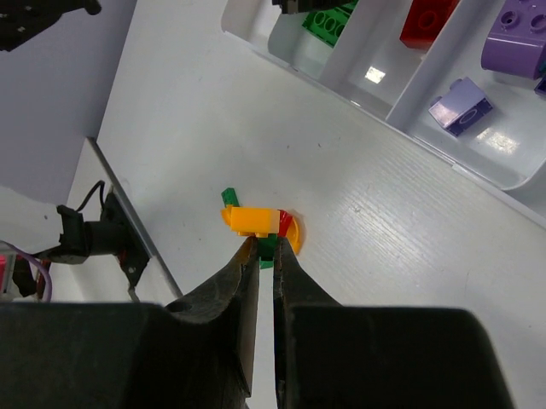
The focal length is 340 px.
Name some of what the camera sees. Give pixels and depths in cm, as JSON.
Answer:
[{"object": "orange lego", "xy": [252, 220], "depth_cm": 13.1}]

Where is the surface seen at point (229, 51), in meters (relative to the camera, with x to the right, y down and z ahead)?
(-0.067, -0.200, 0.441)

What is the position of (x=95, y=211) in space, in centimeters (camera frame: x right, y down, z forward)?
(-40.1, 1.9, 72.3)

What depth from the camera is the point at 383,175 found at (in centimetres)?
29.4

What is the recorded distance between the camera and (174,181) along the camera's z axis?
52.4 centimetres

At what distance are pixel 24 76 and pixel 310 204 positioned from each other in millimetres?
643

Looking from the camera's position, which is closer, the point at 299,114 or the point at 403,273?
the point at 403,273

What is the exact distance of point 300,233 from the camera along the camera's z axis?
354mm

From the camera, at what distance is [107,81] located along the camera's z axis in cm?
72.4

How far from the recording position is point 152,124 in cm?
57.6

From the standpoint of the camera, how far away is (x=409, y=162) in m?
0.279

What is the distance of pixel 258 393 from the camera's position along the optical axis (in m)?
0.390

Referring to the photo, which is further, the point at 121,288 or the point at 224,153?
the point at 121,288

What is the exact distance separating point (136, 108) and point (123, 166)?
11.6cm

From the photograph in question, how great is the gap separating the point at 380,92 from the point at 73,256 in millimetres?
518

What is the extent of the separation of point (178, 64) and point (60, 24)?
0.289 metres

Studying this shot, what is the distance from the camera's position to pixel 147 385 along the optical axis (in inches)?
1.27

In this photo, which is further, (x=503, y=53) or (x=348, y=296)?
(x=348, y=296)
